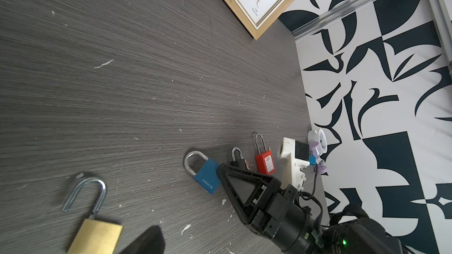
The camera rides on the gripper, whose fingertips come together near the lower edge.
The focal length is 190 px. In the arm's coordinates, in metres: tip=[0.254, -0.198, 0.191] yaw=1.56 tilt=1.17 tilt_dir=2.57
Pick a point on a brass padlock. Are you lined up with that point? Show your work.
Brass padlock: pixel (95, 238)
Going straight down, the gripper lands at: (117, 231)
Gap right in the picture ≈ -0.016 m
Gap up in the picture ≈ -0.005 m
Picture right, in the arm's axes = (cos(yaw), sin(yaw)) = (cos(1.56), sin(1.56)) = (0.011, 1.000)
Picture up, in the arm's axes = (-sin(yaw), cos(yaw)) = (-1.000, 0.011)
Move = gap right * picture right + gap up * picture up = -0.016 * (0.011, 1.000) + (-0.005) * (-1.000, 0.011) = (0.005, -0.016) m
Target = tip + move = (0.254, -0.198) + (0.005, -0.016) = (0.259, -0.214) m
Distance to move = sqrt(0.005^2 + (-0.016)^2) = 0.017 m
Lined up (within 0.02 m)? 0.017 < 0.02, so yes
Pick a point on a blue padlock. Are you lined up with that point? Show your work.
Blue padlock: pixel (207, 176)
Going straight down, the gripper lands at: (117, 231)
Gap right in the picture ≈ 0.099 m
Gap up in the picture ≈ 0.065 m
Picture right, in the arm's axes = (cos(yaw), sin(yaw)) = (cos(1.56), sin(1.56)) = (0.011, 1.000)
Picture up, in the arm's axes = (-sin(yaw), cos(yaw)) = (-1.000, 0.011)
Move = gap right * picture right + gap up * picture up = 0.099 * (0.011, 1.000) + 0.065 * (-1.000, 0.011) = (-0.064, 0.100) m
Target = tip + move = (0.254, -0.198) + (-0.064, 0.100) = (0.190, -0.098) m
Distance to move = sqrt((-0.064)^2 + 0.100^2) = 0.119 m
Lined up (within 0.02 m)? 0.119 >= 0.02, so no
